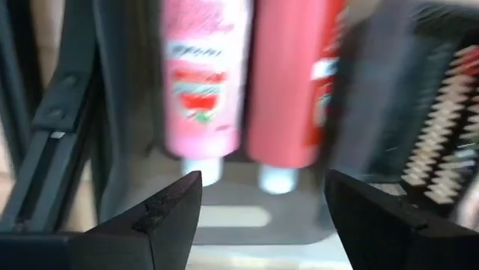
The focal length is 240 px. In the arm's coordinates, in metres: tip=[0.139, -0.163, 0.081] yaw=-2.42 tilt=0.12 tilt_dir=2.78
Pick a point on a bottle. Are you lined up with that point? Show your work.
Bottle: at (287, 115)
Where the gripper would land: (248, 111)
Offset right in the picture ≈ 0.017 m
Offset up in the picture ≈ 0.017 m
Picture right, in the arm's axes = (cos(yaw), sin(yaw)) = (cos(-2.42), sin(-2.42)) = (-0.751, -0.661)
Picture up, in the arm's axes = (-sin(yaw), cos(yaw)) = (0.661, -0.751)
Move = offset right · picture right + offset up · picture up = 0.017 · (-0.751, -0.661) + 0.017 · (0.661, -0.751) = (-0.002, -0.024) m
Target = tip + move = (0.139, -0.163) + (-0.002, -0.024) = (0.137, -0.187) m
Distance to move = √((-0.002)² + (-0.024)²) = 0.024 m
Lined up (within 0.02 m)? 0.024 ≥ 0.02, so no
